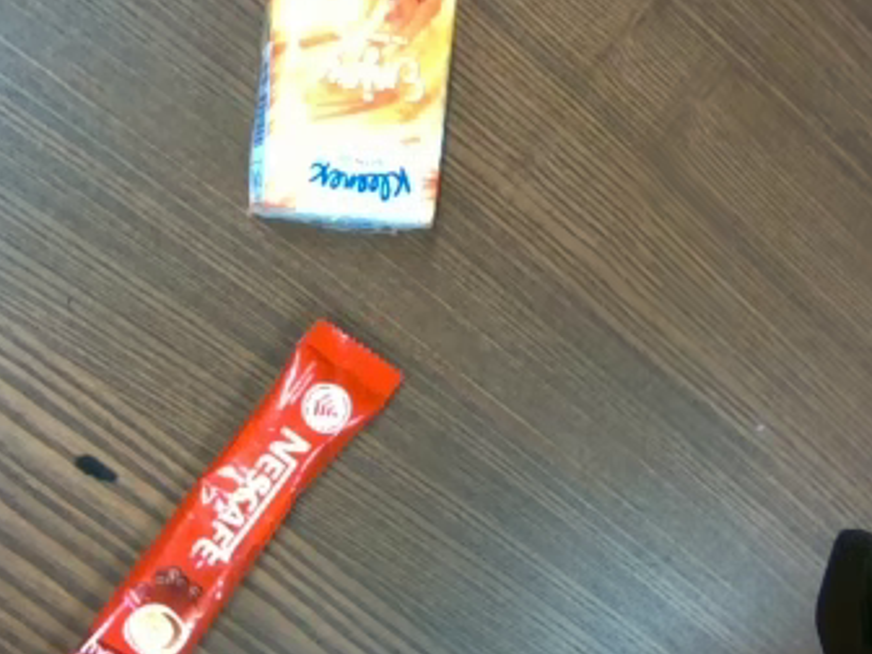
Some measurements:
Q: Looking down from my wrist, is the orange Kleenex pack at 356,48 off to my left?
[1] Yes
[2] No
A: 1
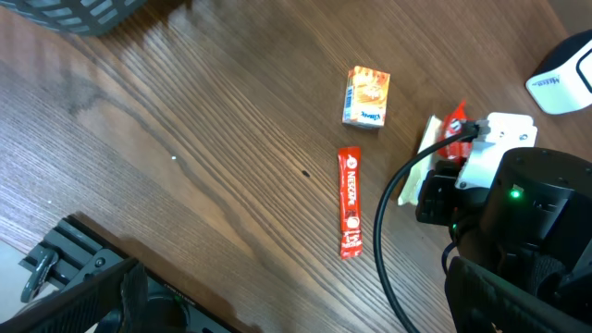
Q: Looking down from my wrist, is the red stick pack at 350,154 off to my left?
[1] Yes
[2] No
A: 2
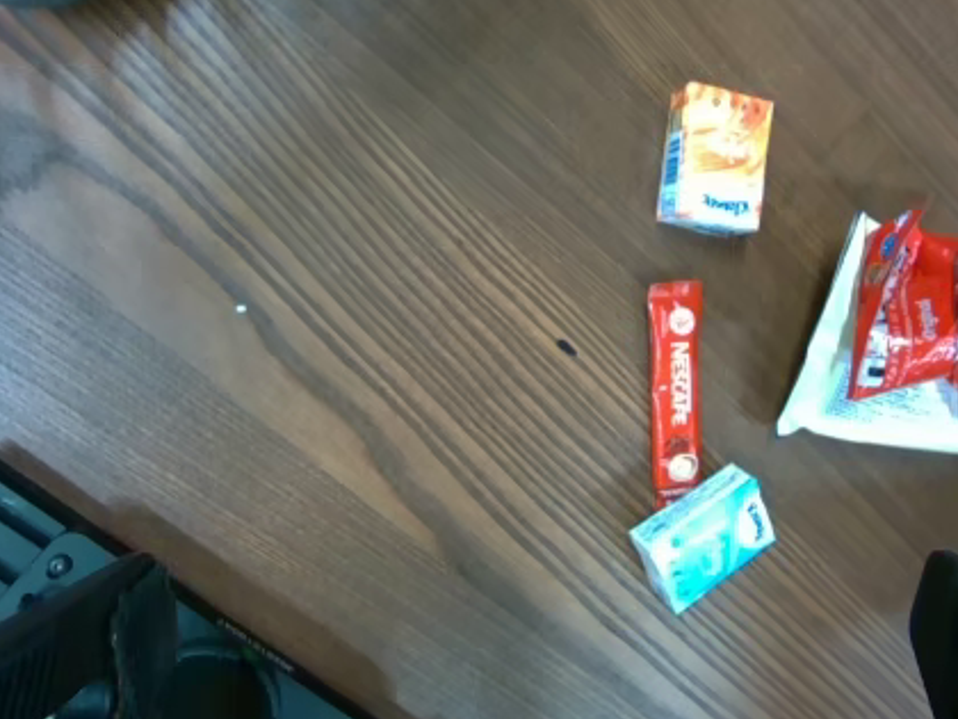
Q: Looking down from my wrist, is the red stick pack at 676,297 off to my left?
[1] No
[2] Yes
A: 1
